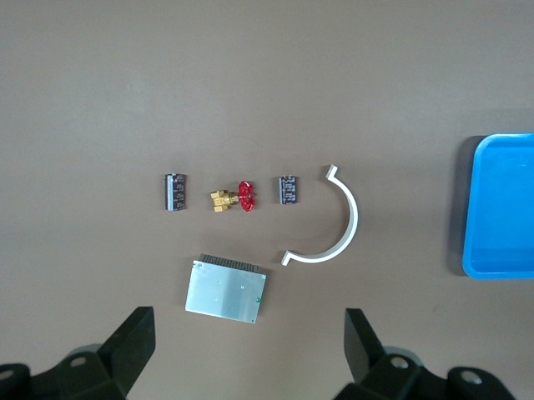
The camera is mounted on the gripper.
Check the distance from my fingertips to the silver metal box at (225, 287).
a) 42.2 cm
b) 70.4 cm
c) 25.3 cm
a
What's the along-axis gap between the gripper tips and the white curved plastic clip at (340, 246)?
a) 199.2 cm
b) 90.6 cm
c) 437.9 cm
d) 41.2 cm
d
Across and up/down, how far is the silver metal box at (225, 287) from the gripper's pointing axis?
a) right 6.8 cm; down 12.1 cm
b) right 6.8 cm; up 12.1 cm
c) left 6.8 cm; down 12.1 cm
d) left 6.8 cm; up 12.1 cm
c
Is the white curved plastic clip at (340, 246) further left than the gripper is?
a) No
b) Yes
a
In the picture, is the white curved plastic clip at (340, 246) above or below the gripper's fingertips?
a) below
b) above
b
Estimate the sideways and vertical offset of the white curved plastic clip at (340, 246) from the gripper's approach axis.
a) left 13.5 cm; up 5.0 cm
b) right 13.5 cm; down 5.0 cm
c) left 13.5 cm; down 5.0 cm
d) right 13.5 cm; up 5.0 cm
b
